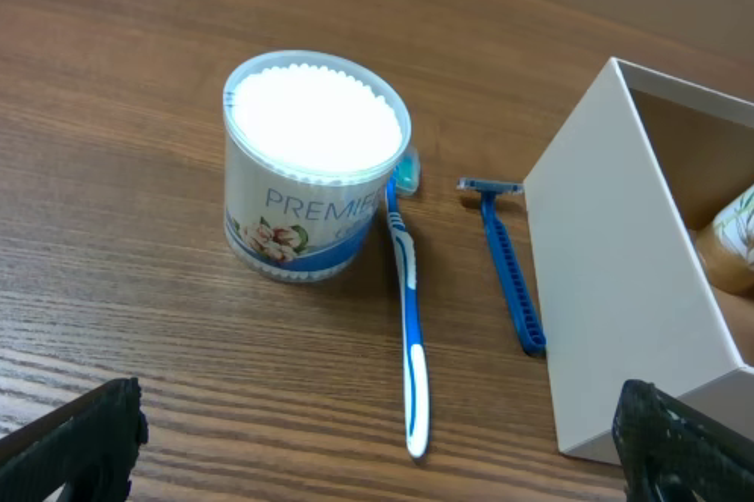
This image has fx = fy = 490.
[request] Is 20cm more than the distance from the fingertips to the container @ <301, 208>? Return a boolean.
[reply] True
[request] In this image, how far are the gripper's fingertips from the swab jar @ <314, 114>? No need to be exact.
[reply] 14cm
